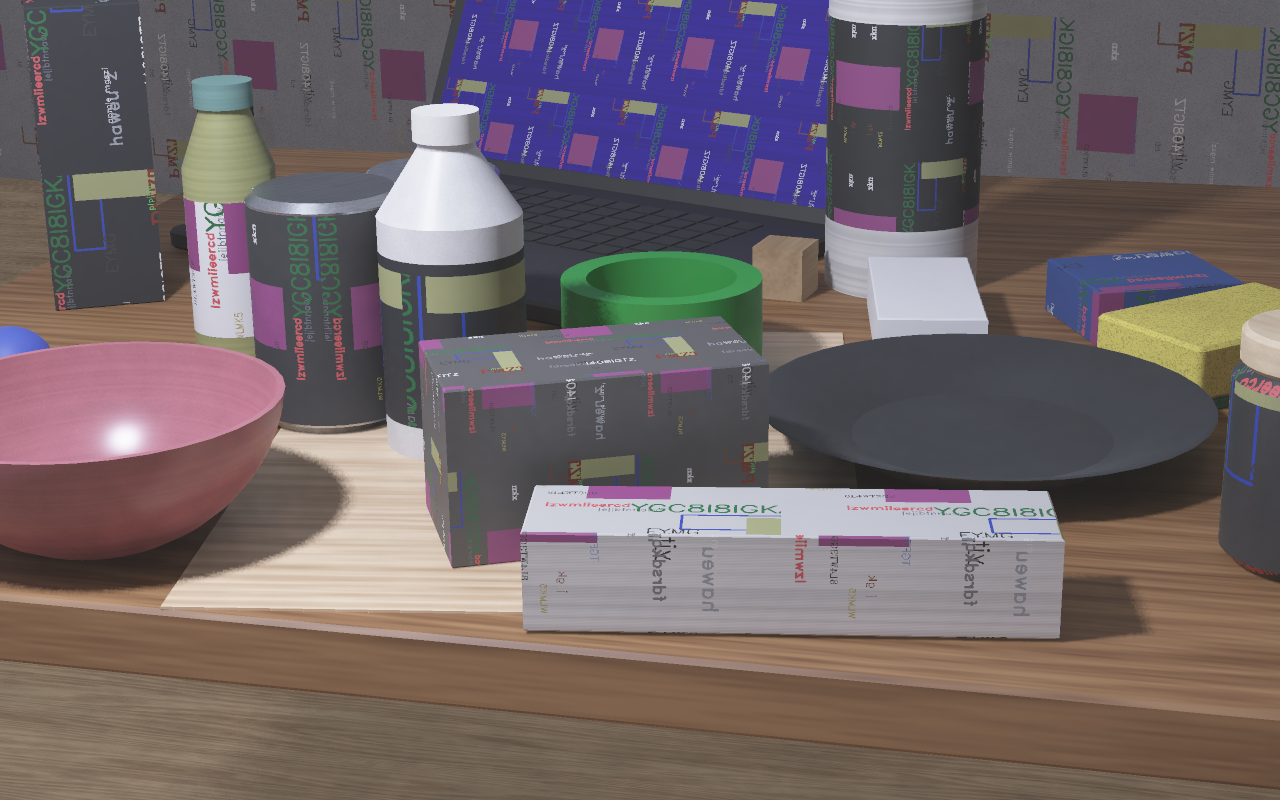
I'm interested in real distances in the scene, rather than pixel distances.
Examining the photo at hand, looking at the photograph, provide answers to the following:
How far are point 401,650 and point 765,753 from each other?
4.791 ft

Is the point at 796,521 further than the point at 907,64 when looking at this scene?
No

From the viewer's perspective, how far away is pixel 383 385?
38.74 inches

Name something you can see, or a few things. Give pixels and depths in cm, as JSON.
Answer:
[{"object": "box", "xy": [583, 420], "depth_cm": 82.4}]

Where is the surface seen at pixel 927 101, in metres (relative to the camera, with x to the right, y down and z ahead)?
(0.157, -0.163, 1.151)

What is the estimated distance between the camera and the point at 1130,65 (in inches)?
146.95

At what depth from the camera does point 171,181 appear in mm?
4678

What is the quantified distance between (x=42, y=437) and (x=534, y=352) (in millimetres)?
229

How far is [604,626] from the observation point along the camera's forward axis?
0.771m

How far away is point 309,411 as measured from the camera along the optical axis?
97.7cm

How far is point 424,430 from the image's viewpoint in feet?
2.876

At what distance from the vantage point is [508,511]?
828mm

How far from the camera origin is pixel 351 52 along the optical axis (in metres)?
4.386

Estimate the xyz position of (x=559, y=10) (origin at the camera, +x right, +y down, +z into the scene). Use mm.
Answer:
(-55, -268, 1446)

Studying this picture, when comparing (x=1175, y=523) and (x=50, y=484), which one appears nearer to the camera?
(x=50, y=484)

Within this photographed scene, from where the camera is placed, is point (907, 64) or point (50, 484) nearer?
point (50, 484)

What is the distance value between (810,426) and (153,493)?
30.1 centimetres

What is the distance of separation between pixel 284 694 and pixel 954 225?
136.0 centimetres
